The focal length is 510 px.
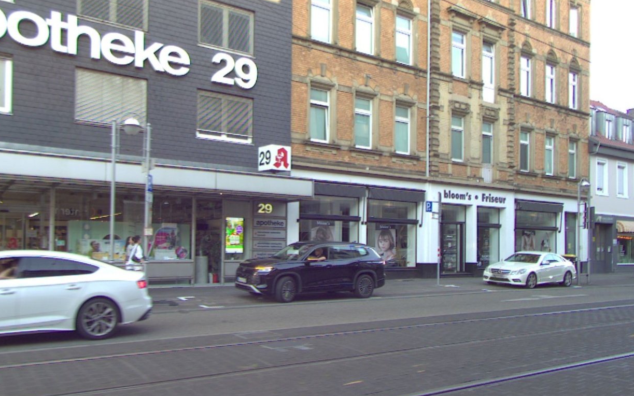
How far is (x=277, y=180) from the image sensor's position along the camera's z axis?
1700 centimetres

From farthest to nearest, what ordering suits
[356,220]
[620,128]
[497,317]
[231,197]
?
[620,128], [356,220], [231,197], [497,317]

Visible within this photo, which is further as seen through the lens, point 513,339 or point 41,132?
point 41,132

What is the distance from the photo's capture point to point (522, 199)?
28.0m

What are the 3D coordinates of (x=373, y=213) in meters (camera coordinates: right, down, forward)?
(2.54, 0.71, 24.07)

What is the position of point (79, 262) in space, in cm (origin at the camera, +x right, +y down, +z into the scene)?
(-380, 98, 773)

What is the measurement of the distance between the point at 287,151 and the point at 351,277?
4912 mm

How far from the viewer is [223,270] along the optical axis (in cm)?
1743

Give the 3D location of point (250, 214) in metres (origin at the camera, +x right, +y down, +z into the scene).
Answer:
(-2.43, 0.57, 18.22)

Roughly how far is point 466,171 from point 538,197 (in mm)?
6365

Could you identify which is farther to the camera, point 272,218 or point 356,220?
point 356,220

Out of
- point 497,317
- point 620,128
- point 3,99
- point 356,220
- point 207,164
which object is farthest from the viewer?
point 620,128

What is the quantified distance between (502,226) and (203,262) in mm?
16268

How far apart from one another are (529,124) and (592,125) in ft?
29.5

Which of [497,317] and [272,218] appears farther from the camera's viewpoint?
[272,218]

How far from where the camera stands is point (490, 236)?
2742 centimetres

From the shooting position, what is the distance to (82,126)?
14700 mm

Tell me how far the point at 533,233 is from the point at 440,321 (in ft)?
78.4

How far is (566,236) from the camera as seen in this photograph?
32.1 metres

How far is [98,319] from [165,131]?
9.66 meters

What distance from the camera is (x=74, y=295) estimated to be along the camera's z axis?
24.2ft

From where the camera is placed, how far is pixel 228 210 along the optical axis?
60.5 feet

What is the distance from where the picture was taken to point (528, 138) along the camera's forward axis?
2901 cm
